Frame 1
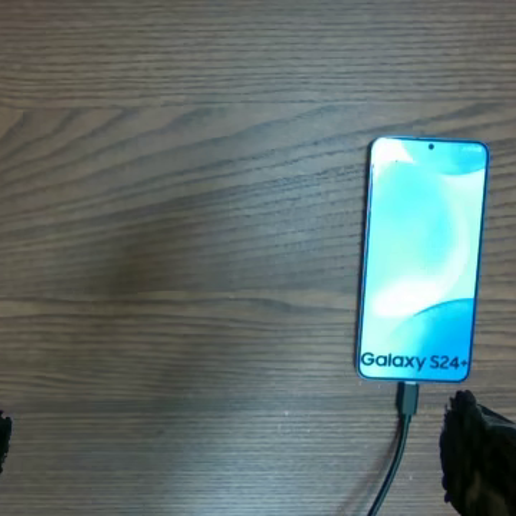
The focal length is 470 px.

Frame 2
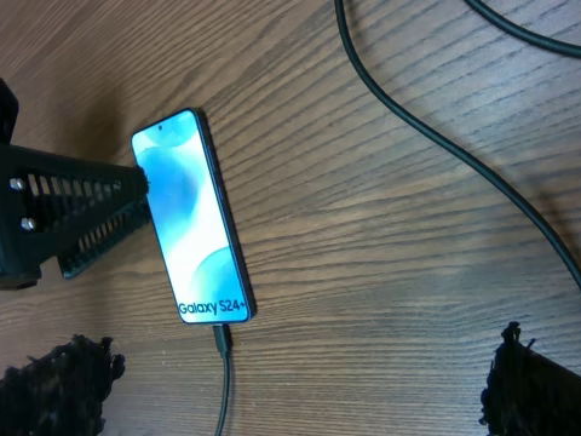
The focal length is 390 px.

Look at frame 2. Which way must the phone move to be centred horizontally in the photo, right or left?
Right.

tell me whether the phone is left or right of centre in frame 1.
Right.

